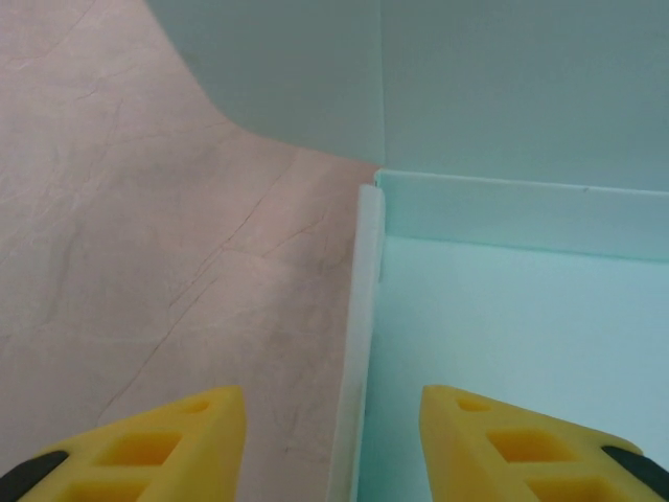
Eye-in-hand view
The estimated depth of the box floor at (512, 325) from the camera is 0.13 m.
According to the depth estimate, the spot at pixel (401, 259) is 0.15 m from the camera.
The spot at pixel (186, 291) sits 0.16 m from the camera.
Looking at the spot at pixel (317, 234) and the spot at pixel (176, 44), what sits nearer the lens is the spot at pixel (317, 234).
